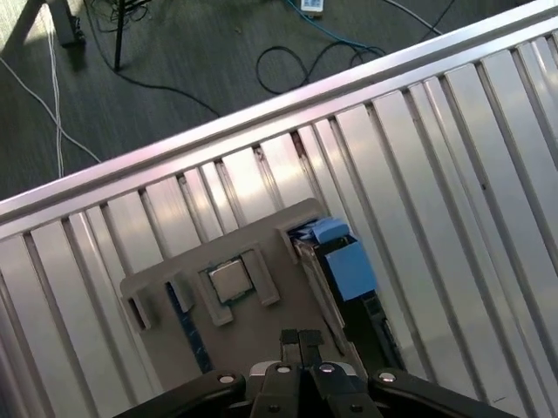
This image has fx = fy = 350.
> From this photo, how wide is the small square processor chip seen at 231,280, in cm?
It's about 3.2 centimeters across.
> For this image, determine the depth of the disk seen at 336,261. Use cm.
Roughly 17.9 centimeters from the viewpoint.
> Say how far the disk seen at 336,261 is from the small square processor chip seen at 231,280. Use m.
Best guess: 0.161 meters.
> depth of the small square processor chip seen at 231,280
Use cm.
The depth is 31.9 centimeters.
